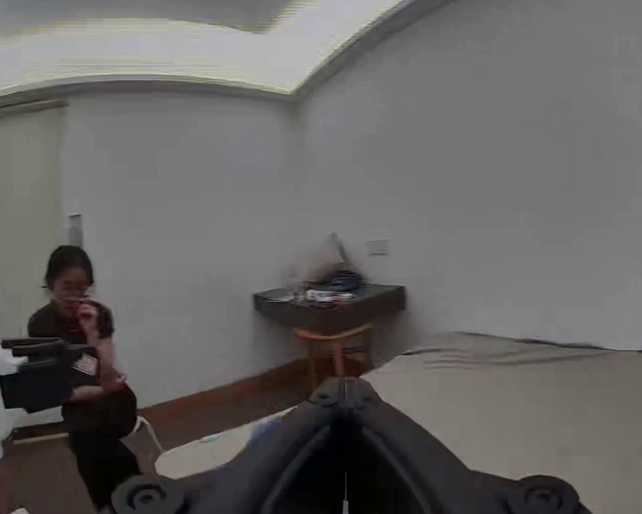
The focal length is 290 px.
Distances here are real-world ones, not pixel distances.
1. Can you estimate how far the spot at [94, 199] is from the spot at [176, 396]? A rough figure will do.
about 1.5m
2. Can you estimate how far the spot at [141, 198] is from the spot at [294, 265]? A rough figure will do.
about 1.3m
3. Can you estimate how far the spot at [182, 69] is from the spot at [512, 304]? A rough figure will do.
about 2.7m
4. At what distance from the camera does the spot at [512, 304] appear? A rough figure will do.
about 1.3m
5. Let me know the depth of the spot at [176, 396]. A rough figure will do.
about 1.8m
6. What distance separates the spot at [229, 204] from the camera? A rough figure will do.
about 2.0m
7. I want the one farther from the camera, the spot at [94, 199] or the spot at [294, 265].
the spot at [294, 265]
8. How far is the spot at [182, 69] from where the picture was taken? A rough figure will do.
about 1.8m
